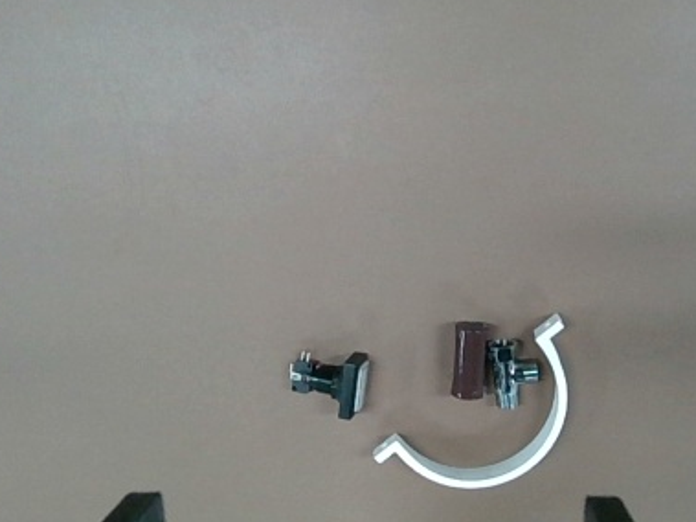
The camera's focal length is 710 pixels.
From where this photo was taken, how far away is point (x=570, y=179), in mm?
That's 569 millimetres.
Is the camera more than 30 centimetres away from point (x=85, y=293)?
Yes
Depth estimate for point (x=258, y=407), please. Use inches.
About 25.2 inches.
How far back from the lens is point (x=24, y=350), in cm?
I'd say 65.7 centimetres.
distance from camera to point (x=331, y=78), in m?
Around 0.580 metres.
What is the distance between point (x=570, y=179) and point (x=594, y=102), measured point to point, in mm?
I'd say 64 millimetres.
